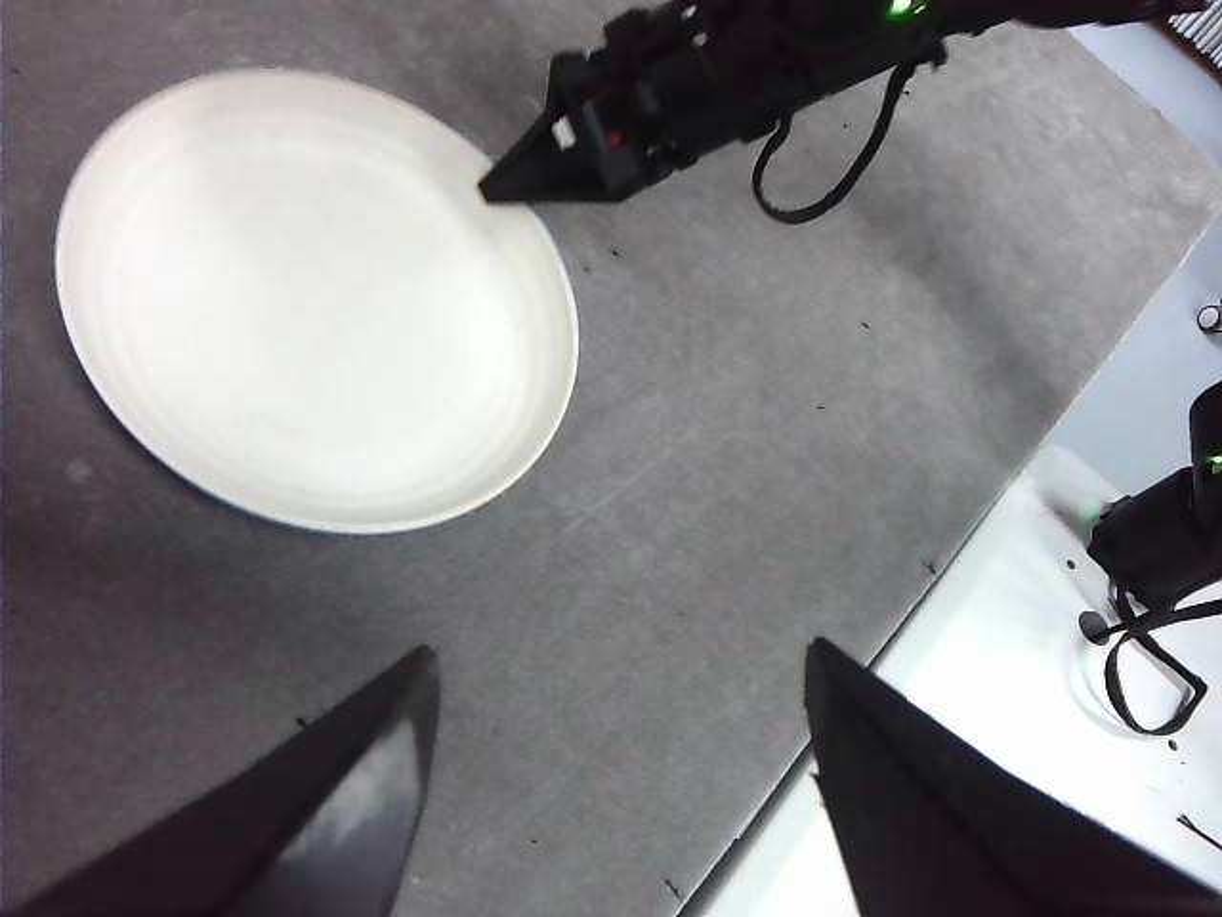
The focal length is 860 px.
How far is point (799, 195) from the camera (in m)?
0.582
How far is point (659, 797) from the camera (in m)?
0.363
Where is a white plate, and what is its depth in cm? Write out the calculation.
Location: (306, 306)
Endpoints: (83, 163), (549, 443)
Size in pixels = √((549 - 83)² + (443 - 163)²) = 544 px
Physical size ≈ 22.9 cm
Distance from the camera = focal length · physical size / size in pixels = 860 · 22.9 / 544 = 36.2 cm
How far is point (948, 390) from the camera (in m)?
0.541
